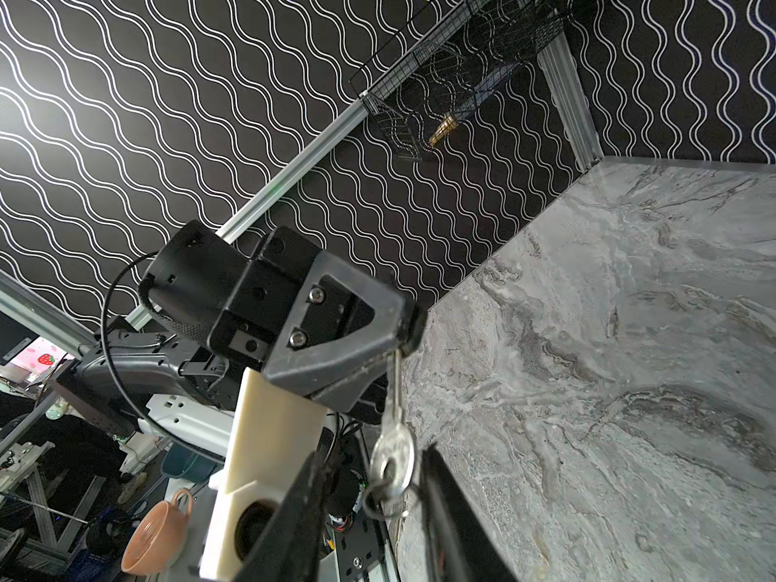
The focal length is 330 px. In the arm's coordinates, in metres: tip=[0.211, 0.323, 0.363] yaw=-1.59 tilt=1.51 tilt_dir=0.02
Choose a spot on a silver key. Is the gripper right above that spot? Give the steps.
Silver key: pixel (394, 446)
Spot straight below the gripper: below the picture
Offset right in the picture ≈ 0.012 m
Offset up in the picture ≈ -0.002 m
Picture right, in the arm's axes = (cos(yaw), sin(yaw)) = (cos(-1.59), sin(-1.59)) = (-0.019, -1.000)
Picture up, in the arm's axes = (-sin(yaw), cos(yaw)) = (1.000, -0.019)
Move = offset right · picture right + offset up · picture up = 0.012 · (-0.019, -1.000) + (-0.002) · (1.000, -0.019) = (-0.002, -0.012) m
Goal = tip + move = (0.211, 0.323) + (-0.002, -0.012) = (0.209, 0.311) m
Distance to move = √((-0.002)² + (-0.012)²) = 0.012 m
Lined up (within 0.02 m)? 0.012 < 0.02, so yes
